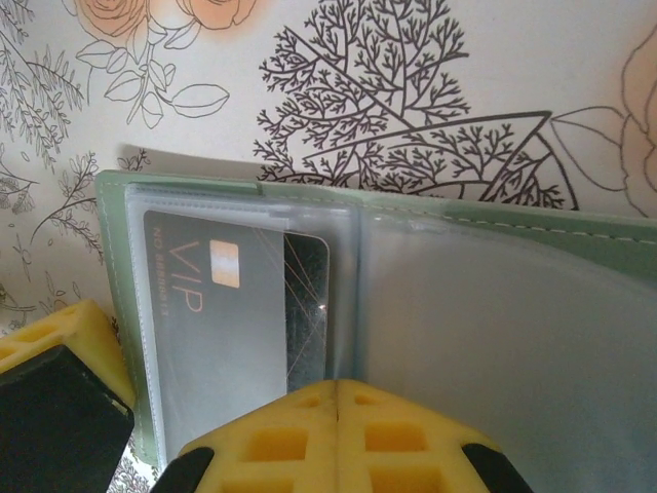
1. Which object, point (147, 259) or point (225, 42), has more distance to the camera?
point (147, 259)
2. Along the viewing direction, how far away is point (112, 210) (mm)? No need to be exact.
122 millimetres
3. Determine whether point (583, 352) is positioned at a distance of less than 100 millimetres from the camera. Yes or no?
yes
4. distance camera point (295, 88)
Use mm. No need to be exact.
90 millimetres
